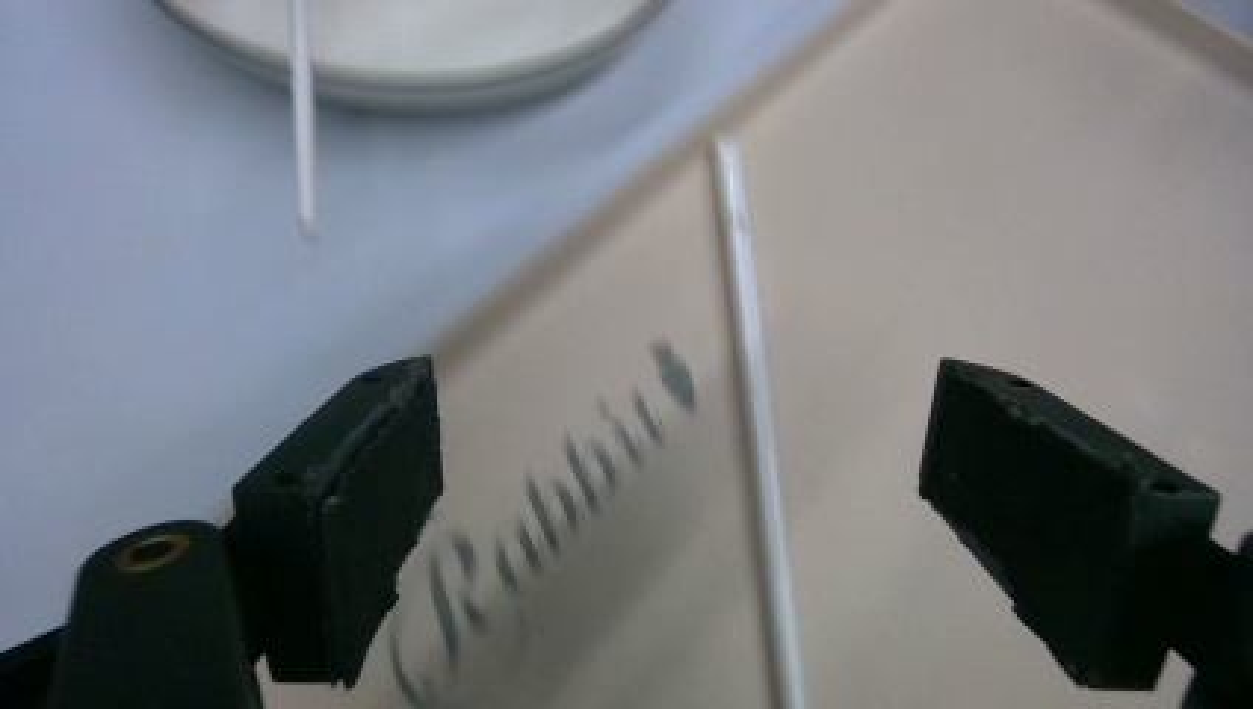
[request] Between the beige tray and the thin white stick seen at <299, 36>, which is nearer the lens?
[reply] The thin white stick
